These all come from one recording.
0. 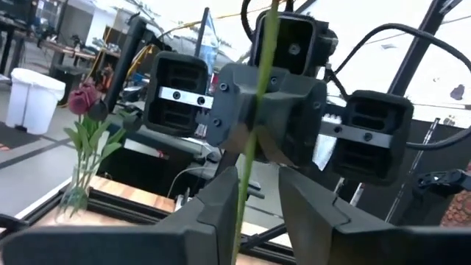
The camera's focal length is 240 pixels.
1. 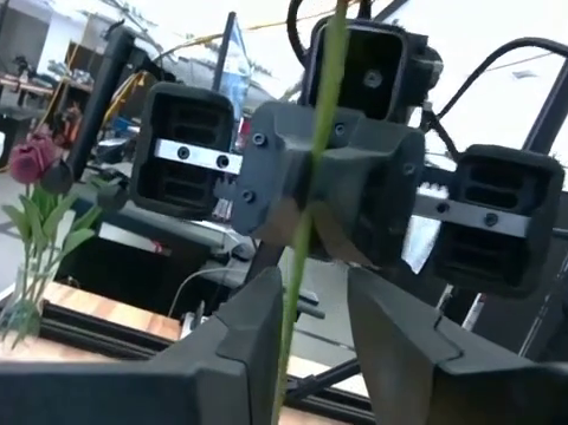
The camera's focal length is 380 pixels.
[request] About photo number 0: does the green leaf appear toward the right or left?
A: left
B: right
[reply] A
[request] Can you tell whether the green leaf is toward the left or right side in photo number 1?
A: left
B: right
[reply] A
